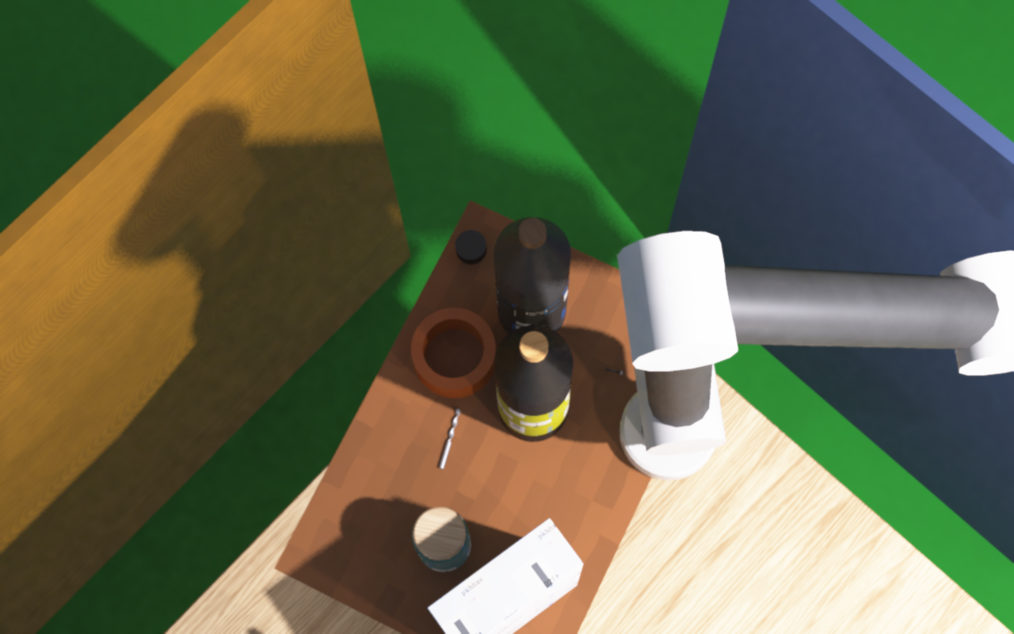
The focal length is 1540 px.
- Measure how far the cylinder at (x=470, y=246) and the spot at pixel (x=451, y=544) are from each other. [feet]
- 1.3 ft
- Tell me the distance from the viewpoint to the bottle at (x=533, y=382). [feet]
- 5.5 ft
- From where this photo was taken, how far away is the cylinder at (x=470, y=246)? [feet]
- 6.5 ft
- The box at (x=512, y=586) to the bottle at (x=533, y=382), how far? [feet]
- 0.7 ft
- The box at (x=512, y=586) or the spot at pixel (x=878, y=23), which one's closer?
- the box at (x=512, y=586)
